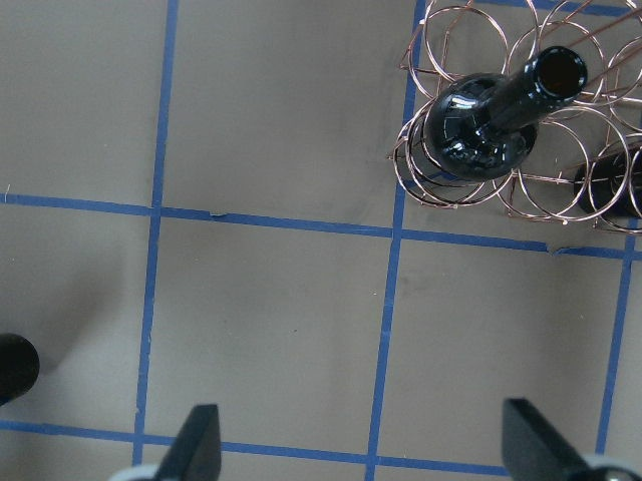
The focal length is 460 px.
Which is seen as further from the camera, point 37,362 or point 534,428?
point 37,362

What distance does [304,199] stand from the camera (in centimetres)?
46.8

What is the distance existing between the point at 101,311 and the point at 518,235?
432 millimetres

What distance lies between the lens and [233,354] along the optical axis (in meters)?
0.48

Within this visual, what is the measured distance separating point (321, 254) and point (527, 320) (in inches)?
8.71

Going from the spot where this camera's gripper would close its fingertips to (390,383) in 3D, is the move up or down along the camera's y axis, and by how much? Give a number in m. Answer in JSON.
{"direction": "down", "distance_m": 0.091}

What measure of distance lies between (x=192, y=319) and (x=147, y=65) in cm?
25.8

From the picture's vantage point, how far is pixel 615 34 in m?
0.46

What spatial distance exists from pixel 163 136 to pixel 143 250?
0.381ft

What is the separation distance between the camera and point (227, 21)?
0.46 meters

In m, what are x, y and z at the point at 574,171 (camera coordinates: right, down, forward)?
(0.248, -0.066, 0.464)

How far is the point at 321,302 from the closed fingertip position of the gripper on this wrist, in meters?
0.32

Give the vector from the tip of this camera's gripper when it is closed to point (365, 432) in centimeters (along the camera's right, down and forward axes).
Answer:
(3.0, 14.4, 32.4)

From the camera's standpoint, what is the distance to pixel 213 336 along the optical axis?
1.565ft

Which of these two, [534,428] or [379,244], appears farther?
[379,244]

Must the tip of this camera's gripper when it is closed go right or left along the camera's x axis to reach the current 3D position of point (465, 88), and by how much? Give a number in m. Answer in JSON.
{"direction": "right", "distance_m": 0.078}

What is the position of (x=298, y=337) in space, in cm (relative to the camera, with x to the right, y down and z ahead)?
(-2.9, 10.3, 47.7)

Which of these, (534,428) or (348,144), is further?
(348,144)

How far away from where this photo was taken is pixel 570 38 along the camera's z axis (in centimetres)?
45.6

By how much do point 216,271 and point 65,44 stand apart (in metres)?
0.27

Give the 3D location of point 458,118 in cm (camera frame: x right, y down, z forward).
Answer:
(8.4, -7.5, 29.4)

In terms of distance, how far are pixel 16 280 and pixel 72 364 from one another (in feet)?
0.34

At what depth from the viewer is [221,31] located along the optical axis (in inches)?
17.99

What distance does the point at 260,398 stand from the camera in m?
0.48

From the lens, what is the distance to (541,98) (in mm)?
215
